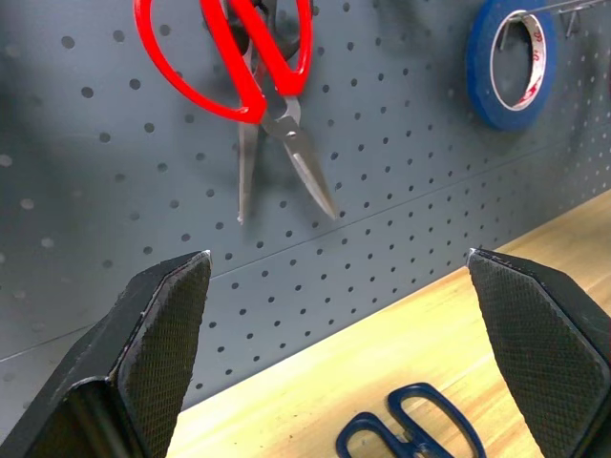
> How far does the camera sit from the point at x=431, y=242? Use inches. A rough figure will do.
about 15 in
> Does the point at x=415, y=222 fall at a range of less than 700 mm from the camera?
yes
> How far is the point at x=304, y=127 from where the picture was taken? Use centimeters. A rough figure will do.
about 28 cm
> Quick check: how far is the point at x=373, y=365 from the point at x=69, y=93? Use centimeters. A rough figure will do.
about 29 cm
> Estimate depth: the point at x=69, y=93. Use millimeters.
about 203 mm
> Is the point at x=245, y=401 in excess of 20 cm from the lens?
yes
